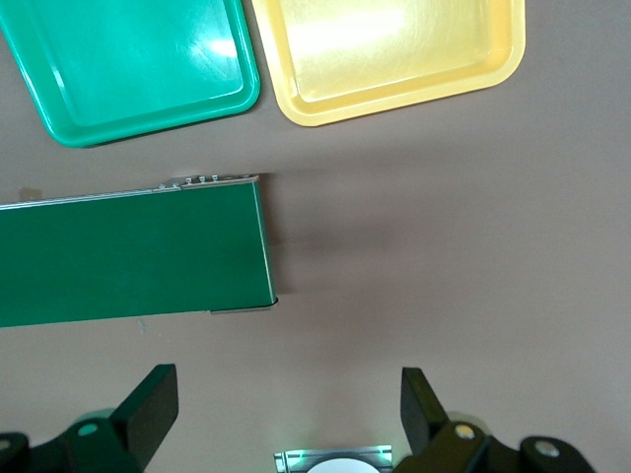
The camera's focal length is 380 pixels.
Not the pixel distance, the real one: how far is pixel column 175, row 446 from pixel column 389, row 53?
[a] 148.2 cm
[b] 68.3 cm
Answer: b
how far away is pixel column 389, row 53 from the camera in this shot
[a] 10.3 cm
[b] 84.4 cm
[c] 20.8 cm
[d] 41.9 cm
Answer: d
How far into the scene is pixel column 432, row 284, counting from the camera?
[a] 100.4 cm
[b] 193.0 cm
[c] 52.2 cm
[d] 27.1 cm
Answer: c
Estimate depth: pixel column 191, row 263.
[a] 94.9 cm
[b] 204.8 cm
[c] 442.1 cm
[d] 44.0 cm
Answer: d
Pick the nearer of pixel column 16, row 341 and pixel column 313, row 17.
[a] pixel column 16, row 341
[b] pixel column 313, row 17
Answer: b
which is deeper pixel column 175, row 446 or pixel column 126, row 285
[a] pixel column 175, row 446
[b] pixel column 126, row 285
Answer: a
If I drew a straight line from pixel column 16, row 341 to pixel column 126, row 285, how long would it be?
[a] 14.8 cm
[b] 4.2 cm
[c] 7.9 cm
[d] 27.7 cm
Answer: d
